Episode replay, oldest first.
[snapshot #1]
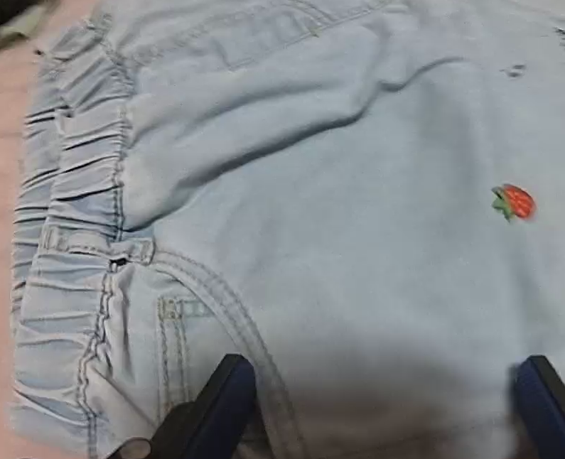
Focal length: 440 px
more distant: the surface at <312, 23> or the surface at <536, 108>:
the surface at <312, 23>
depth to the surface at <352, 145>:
15.1 centimeters
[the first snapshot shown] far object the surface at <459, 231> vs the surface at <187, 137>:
the surface at <187, 137>
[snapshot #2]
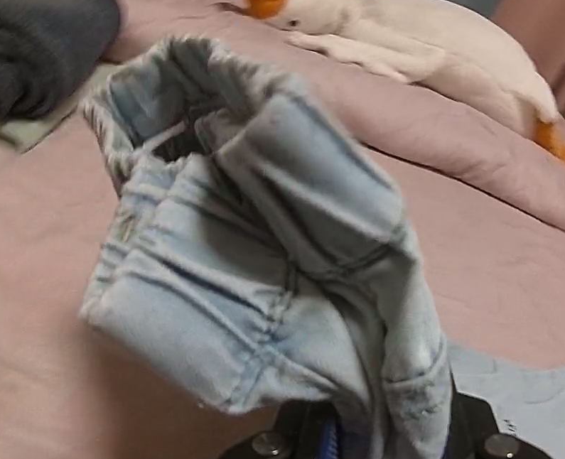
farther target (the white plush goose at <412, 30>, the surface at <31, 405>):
the white plush goose at <412, 30>
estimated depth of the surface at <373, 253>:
7.6 centimeters
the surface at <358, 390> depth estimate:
8.0 centimeters
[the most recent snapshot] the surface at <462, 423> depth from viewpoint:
7.9 centimeters
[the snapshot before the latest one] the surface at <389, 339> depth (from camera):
11.0 centimeters
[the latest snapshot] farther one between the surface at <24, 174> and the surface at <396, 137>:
the surface at <396, 137>
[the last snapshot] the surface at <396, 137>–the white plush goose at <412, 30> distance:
28.1 centimeters
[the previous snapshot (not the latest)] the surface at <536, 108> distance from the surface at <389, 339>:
11.1 centimeters
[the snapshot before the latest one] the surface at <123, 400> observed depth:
11.3 centimeters
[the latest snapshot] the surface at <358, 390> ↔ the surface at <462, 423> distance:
2.4 centimeters
